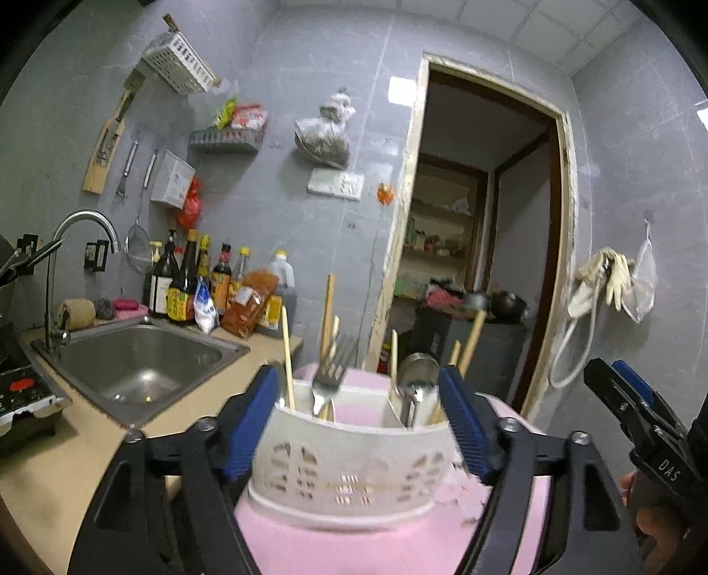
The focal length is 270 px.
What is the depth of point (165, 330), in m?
0.578
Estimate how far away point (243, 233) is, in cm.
82.9
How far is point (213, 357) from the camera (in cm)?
57.4
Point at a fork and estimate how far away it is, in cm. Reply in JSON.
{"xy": [330, 374], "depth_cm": 22.2}
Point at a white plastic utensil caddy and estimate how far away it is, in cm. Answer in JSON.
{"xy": [321, 474], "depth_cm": 17.2}
